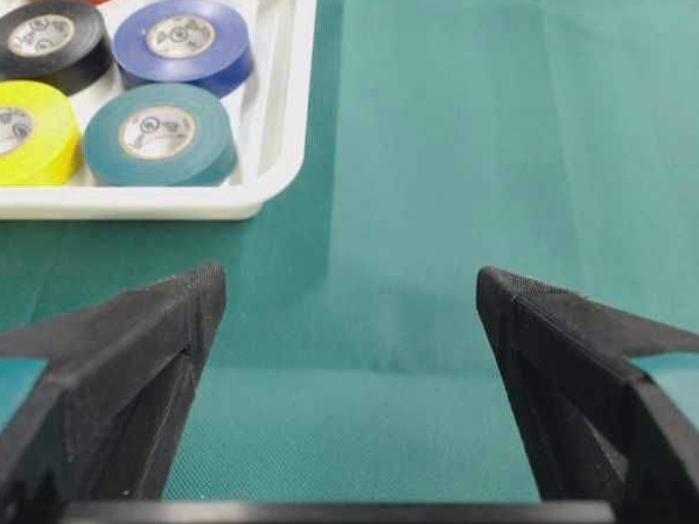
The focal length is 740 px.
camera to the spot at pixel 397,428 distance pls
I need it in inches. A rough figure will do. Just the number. 11
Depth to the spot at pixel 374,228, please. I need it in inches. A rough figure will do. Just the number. 14
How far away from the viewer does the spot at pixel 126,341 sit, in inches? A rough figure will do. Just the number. 4
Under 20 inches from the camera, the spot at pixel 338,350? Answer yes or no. Yes.
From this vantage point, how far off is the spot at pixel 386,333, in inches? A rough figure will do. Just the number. 12
